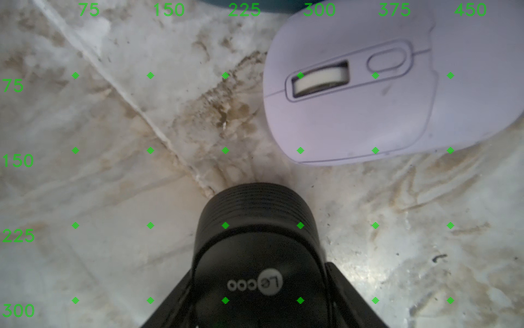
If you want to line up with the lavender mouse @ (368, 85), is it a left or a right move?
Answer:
Right.
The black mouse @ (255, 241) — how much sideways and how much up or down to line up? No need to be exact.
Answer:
Left 0.00 m, up 0.04 m.
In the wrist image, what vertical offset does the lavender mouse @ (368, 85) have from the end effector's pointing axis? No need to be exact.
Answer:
Up 0.08 m.
